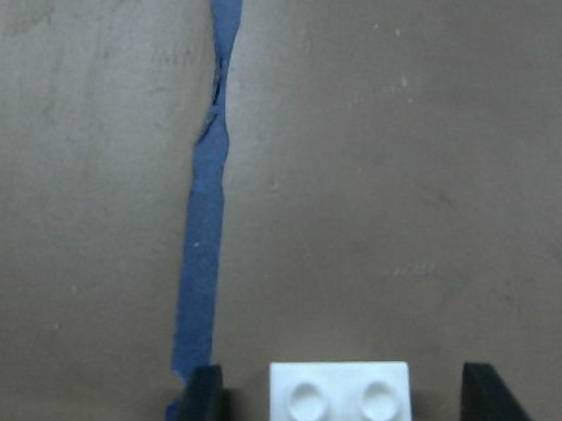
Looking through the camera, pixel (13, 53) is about 18 cm away.
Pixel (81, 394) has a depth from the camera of 16 cm.
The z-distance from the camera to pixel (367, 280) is 16 cm.
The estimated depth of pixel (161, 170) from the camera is 17 cm.
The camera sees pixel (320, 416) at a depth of 13 cm.
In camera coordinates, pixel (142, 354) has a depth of 16 cm.
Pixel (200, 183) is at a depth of 17 cm.
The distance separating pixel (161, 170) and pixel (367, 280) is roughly 6 cm.
